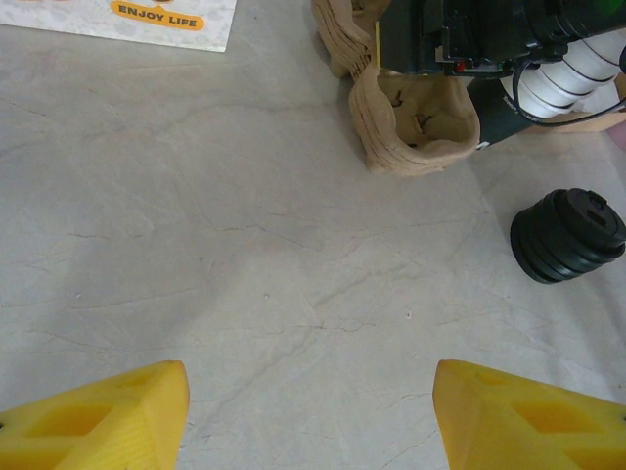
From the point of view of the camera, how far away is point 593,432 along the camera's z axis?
0.060 meters

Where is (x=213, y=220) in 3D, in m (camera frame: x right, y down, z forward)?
(-0.078, -0.013, 0.321)

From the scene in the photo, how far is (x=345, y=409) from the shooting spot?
12.46 inches

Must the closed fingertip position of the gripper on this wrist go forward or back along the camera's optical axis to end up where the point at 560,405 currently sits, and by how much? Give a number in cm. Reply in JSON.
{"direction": "back", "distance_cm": 2.4}

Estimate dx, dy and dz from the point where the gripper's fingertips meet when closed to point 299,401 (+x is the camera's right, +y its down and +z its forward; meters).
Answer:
(-0.007, 0.097, 0.213)

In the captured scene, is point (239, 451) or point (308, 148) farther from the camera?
point (308, 148)

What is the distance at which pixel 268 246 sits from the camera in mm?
331

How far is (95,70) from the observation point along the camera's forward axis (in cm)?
32.0

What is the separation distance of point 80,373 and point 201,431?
0.307 feet

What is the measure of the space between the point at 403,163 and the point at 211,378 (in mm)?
236

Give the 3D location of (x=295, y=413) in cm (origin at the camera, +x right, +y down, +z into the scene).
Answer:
(-0.9, 14.0, 30.2)

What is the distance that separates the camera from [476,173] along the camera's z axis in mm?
439

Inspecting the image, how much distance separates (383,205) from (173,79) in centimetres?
22.8

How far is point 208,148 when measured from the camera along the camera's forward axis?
33.6 cm

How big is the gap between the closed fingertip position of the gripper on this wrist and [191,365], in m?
0.221

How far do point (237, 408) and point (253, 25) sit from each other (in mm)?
357

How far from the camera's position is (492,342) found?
0.384m

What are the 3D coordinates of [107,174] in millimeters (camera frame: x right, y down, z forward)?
(-158, -49, 301)

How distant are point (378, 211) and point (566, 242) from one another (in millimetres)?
190

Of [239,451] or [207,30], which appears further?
[207,30]

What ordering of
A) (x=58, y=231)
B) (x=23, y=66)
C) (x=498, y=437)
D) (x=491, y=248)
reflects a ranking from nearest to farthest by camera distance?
(x=498, y=437) < (x=58, y=231) < (x=23, y=66) < (x=491, y=248)

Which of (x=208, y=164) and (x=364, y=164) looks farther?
(x=364, y=164)

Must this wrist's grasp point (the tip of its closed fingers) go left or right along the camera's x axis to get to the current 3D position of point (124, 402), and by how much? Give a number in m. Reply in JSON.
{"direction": "left", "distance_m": 0.034}

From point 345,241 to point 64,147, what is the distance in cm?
24.5

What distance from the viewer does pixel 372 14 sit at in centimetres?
39.5

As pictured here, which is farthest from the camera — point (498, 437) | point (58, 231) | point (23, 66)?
point (23, 66)

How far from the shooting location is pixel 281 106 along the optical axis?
14.70 inches
